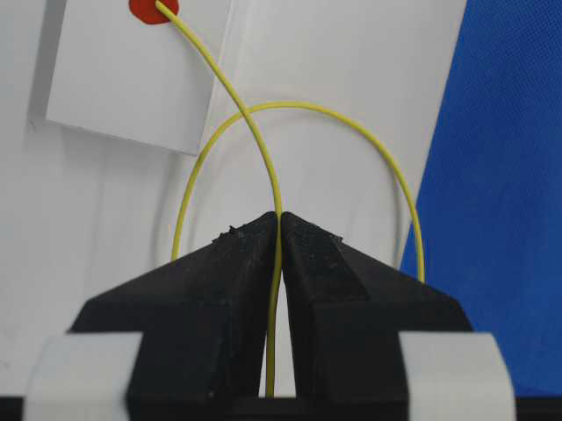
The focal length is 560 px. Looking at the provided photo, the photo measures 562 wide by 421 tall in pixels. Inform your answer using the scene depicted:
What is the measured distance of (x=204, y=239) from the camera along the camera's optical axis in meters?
0.225

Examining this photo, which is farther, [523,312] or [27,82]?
[523,312]

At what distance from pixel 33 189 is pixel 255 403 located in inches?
6.70

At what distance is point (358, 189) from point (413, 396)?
0.170 meters

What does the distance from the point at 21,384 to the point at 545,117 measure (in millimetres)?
243

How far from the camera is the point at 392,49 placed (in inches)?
8.75

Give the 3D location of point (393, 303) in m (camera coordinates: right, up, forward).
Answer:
(0.017, -0.013, 0.077)

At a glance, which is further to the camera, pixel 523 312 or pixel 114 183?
pixel 523 312

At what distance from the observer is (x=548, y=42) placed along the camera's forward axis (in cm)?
23.0

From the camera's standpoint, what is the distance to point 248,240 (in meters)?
0.121

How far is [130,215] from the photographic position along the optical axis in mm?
219

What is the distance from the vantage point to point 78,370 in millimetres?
65

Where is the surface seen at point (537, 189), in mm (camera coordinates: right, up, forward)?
(114, 8, 237)

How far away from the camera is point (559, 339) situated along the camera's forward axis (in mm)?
246

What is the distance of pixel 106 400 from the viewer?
62 mm

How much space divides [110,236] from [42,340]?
0.167 ft

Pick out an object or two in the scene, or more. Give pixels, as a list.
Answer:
- solder [263,157]
